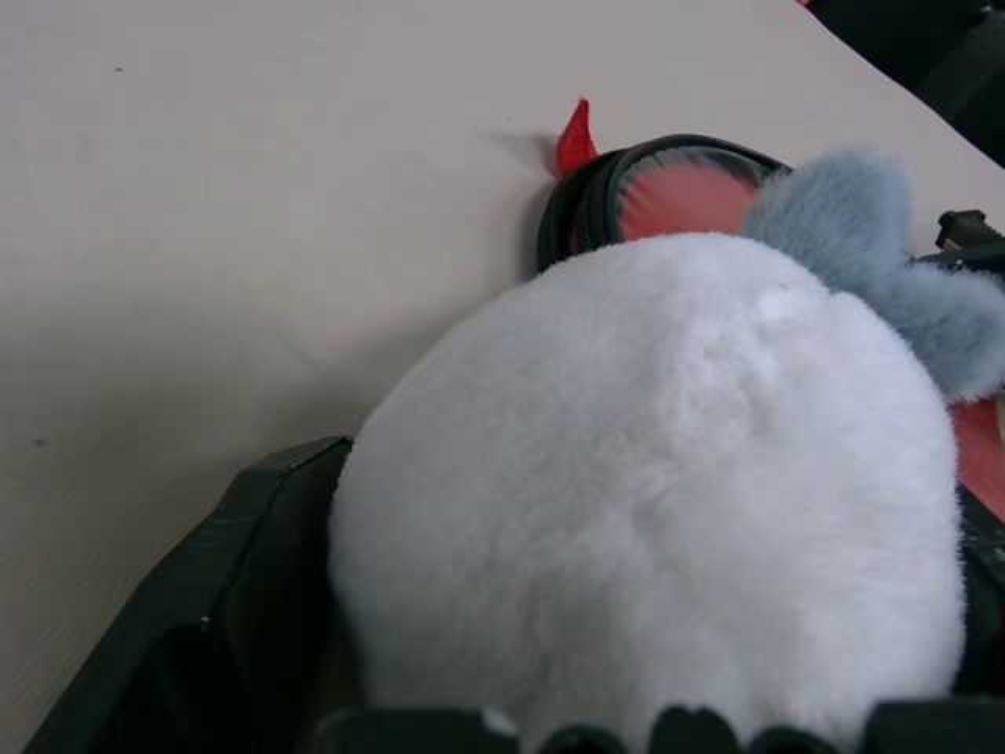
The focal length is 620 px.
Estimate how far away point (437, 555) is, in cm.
6.3
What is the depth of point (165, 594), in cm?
6.0
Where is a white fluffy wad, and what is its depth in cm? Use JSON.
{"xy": [660, 503], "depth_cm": 5.7}
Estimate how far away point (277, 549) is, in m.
0.070
